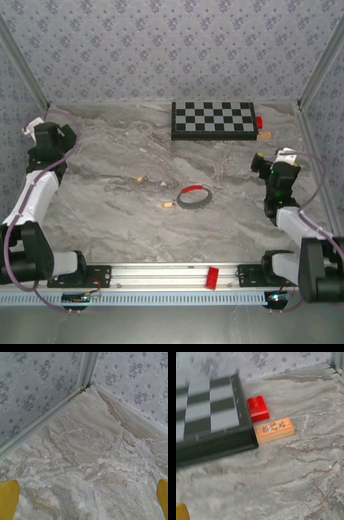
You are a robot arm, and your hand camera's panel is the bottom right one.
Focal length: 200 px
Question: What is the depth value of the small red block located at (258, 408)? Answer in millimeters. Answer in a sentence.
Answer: The small red block located at (258, 408) has a depth from the camera of 357mm.

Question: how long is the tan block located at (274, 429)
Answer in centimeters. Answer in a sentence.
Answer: The actual length of the tan block located at (274, 429) is close to 6.0cm.

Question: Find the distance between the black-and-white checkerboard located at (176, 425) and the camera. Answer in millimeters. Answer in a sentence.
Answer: The depth of the black-and-white checkerboard located at (176, 425) is 307mm.

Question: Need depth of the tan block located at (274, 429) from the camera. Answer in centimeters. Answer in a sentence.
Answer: In camera coordinates, the tan block located at (274, 429) has a depth of 32.2cm.

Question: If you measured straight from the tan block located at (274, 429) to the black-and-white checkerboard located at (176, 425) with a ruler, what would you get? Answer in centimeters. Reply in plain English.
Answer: Straight-line distance, the tan block located at (274, 429) to the black-and-white checkerboard located at (176, 425): 15.0cm.

